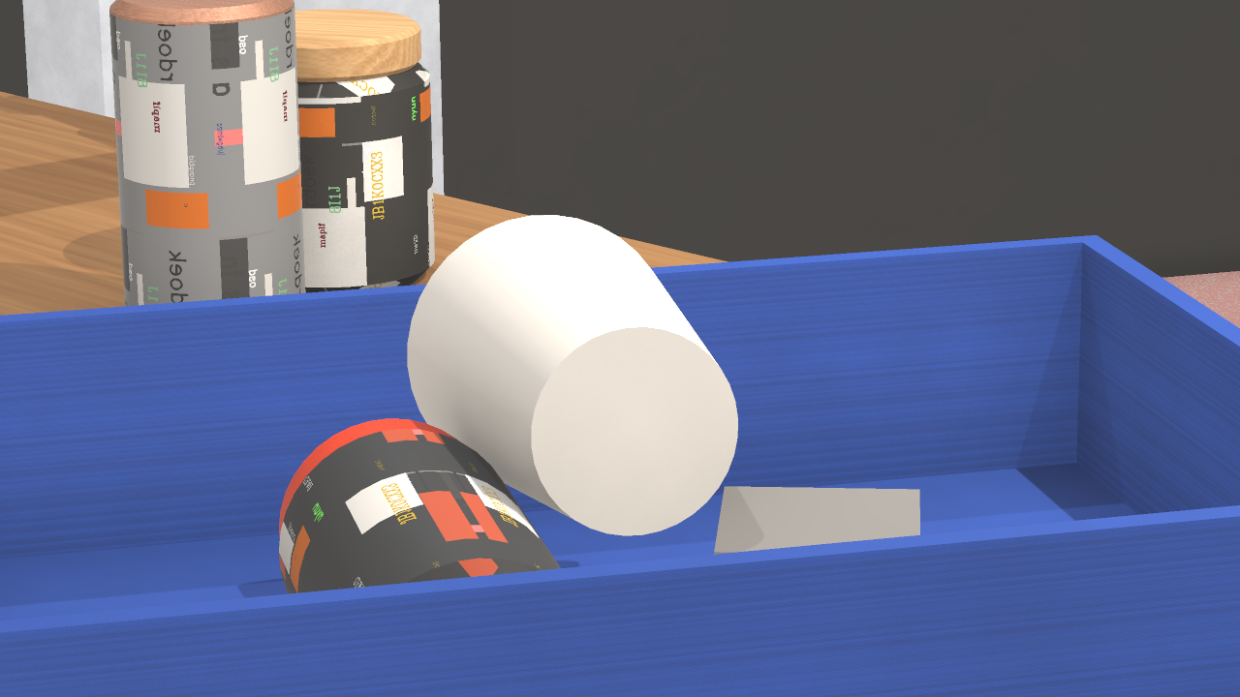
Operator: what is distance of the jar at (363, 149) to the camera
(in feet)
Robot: 4 ft
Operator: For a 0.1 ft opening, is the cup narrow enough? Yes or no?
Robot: no
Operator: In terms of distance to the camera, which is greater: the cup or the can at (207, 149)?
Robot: the can
